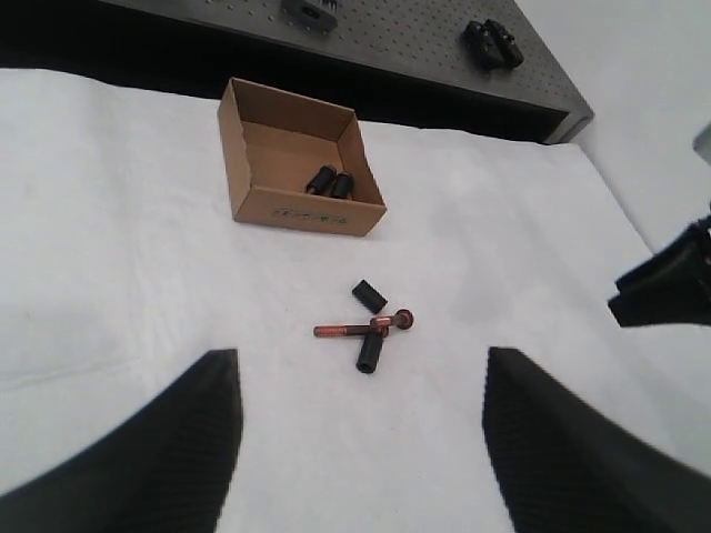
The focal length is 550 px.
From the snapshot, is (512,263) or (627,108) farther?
(627,108)

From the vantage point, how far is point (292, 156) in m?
0.643

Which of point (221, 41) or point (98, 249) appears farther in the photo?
point (221, 41)

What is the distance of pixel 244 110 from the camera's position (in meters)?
0.630

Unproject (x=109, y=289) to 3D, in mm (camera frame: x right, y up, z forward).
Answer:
(-200, -37, 447)

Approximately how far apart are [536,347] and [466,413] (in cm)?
15.6

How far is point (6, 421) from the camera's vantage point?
36.3 centimetres

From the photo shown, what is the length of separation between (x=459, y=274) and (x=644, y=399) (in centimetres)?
28.3

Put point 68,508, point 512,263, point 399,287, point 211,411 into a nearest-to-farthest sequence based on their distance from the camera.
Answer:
point 68,508 < point 211,411 < point 399,287 < point 512,263

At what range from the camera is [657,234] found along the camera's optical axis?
0.910 metres

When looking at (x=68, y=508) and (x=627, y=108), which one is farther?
(x=627, y=108)

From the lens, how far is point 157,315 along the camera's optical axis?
453 millimetres

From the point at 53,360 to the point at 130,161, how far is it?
0.685ft

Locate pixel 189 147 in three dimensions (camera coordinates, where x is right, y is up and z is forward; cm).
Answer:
(-17.4, 10.0, 57.5)

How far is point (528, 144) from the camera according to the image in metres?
0.945

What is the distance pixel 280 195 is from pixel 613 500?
0.478 m

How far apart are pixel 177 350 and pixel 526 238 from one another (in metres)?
0.515

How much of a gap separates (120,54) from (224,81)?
0.399 feet

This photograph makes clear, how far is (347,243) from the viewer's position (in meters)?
0.603

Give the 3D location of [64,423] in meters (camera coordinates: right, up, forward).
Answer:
(-0.199, -0.123, 0.378)

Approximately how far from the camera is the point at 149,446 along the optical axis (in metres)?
0.079

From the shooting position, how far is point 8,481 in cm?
34.5

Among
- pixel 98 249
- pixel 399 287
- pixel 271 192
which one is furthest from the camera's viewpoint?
pixel 399 287
